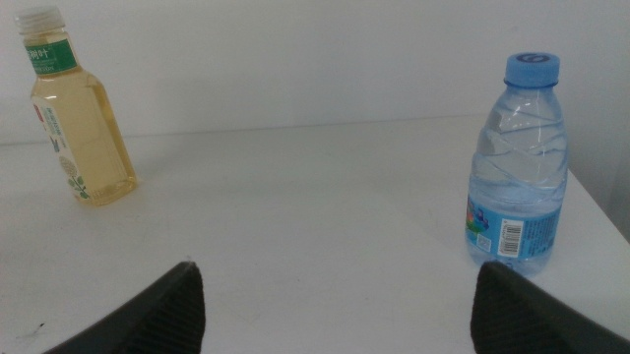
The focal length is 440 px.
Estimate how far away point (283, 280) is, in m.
0.36
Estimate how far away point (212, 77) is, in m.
0.62
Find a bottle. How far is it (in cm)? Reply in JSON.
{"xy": [69, 96], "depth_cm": 44.1}
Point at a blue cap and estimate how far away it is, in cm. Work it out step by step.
Position in the image: (533, 69)
Edge pixels: (532, 52), (532, 88)
Size in pixels = 88 - 52 = 36 px
Real size ≈ 2.4 cm
Distance from the camera = focal length × real size / size in pixels = 440 × 2.4 / 36 = 29.3 cm
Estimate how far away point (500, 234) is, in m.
0.31
